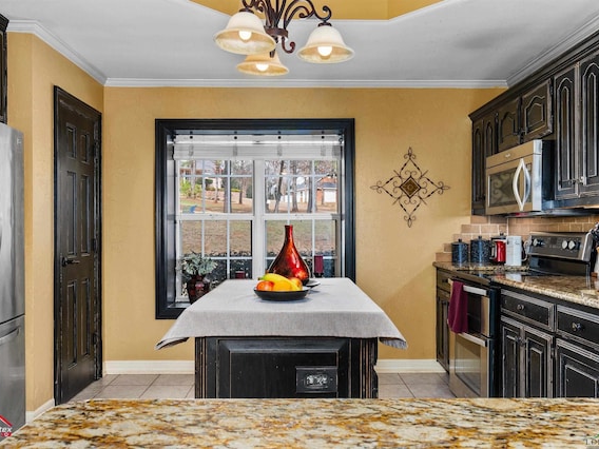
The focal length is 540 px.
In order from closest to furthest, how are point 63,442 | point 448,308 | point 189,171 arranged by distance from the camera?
point 63,442 < point 448,308 < point 189,171

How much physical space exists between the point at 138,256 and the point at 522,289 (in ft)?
10.2

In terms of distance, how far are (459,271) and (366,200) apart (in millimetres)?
1091

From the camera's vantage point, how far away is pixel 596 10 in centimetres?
312

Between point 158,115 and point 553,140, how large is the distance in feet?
10.2

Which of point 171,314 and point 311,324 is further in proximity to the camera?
point 171,314

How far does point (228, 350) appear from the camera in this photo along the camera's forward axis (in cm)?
214

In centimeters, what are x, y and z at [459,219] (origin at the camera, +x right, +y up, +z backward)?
(139, 4, -471)

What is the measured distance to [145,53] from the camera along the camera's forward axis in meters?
3.94

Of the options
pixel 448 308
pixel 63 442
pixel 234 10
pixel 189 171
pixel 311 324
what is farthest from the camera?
pixel 189 171

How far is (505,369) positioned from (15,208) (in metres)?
3.02

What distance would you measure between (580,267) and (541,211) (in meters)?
0.42

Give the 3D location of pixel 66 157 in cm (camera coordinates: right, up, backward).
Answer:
(-166, 48, -385)

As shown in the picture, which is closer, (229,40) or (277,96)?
(229,40)

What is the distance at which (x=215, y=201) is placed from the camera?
4956 millimetres

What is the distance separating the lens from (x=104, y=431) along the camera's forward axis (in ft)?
2.50

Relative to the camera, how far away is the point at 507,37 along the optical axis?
358cm

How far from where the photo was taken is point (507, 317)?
10.6ft

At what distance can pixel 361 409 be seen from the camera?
85cm

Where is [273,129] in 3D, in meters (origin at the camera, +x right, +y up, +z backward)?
(-0.22, 0.83, -4.68)

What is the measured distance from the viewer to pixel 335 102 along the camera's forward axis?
4701 mm

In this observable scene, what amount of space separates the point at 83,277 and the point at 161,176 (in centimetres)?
106

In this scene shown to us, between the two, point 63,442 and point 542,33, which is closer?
point 63,442
